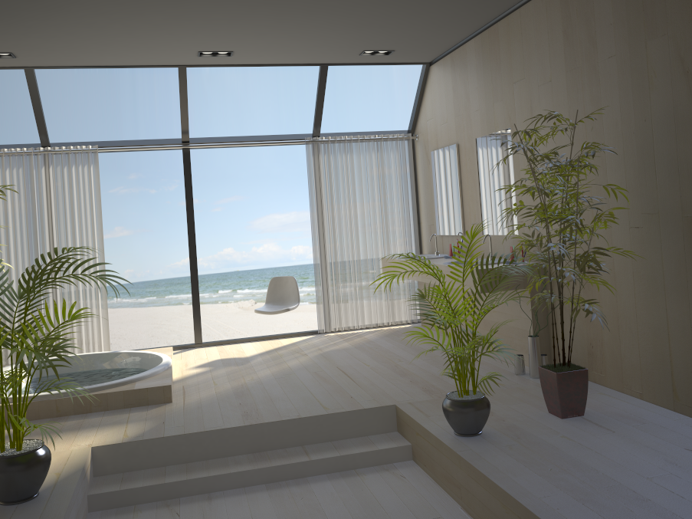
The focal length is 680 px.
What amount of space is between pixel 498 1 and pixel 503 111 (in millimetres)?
896

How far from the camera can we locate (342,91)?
17275 mm

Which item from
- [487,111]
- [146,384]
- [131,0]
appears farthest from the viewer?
[487,111]

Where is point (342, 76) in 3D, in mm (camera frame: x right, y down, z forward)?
(-100, -4735, 17253)

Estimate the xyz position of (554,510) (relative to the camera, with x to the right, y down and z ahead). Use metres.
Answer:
(0.82, 0.98, 2.75)

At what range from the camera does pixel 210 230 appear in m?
17.1

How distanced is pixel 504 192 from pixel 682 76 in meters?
2.15

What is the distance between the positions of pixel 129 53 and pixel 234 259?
11718 millimetres

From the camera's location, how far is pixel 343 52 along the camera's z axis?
6181mm

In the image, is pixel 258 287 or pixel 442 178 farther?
pixel 258 287

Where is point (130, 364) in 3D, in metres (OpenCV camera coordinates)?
(-1.92, 0.93, 6.13)

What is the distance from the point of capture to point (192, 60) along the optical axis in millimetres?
6085

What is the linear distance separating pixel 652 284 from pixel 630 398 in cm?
74

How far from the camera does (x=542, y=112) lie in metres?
4.88

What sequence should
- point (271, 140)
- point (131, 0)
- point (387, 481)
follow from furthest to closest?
1. point (271, 140)
2. point (131, 0)
3. point (387, 481)

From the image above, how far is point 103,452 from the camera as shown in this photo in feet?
13.1

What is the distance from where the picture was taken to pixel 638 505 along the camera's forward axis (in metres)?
2.74

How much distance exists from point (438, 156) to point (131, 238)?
37.9 feet

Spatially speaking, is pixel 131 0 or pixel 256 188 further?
pixel 256 188

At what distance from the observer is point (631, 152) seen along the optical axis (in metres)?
3.99

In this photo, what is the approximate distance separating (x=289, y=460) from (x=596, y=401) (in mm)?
1874

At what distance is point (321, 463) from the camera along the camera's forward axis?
4029 mm
